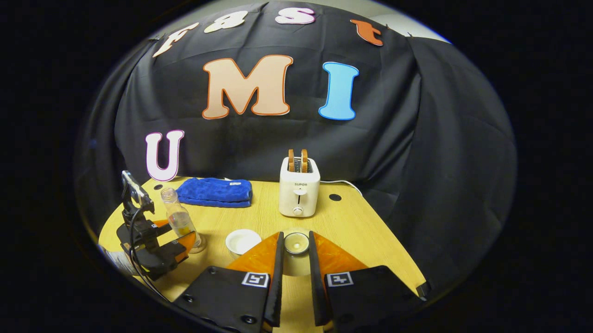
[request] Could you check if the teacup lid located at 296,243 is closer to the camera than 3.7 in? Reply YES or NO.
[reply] NO
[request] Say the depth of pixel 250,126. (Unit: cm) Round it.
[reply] 60 cm
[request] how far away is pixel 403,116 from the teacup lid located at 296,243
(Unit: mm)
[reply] 776 mm
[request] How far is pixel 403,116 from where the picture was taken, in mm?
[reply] 551 mm
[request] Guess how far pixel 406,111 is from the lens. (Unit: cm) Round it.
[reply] 54 cm
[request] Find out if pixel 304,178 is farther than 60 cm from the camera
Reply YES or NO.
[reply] NO
